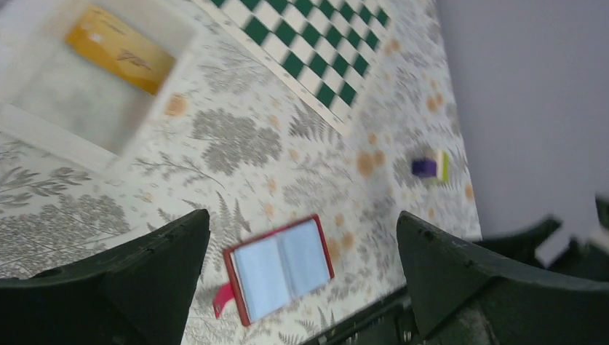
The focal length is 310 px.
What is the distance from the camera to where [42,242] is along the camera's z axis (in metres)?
0.29

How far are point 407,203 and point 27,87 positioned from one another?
0.59m

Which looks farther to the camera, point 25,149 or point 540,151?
point 540,151

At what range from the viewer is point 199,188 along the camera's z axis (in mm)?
385

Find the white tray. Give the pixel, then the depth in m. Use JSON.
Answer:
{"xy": [38, 133], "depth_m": 0.272}

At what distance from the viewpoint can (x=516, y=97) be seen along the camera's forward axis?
70.5cm

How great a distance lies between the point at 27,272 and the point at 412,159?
2.007 feet

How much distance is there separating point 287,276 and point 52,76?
352 millimetres

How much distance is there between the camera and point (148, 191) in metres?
0.35

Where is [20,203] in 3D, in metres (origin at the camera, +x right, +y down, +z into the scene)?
(-0.263, 0.029, 0.286)

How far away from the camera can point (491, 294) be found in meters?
0.07

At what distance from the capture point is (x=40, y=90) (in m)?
0.30

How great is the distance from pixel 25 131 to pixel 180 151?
0.14 metres

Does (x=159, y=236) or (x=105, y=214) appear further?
(x=105, y=214)

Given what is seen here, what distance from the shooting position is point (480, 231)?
781 millimetres

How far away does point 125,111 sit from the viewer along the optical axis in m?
0.35

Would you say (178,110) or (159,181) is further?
(178,110)

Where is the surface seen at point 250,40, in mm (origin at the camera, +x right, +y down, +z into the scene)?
(-79, -193, 458)
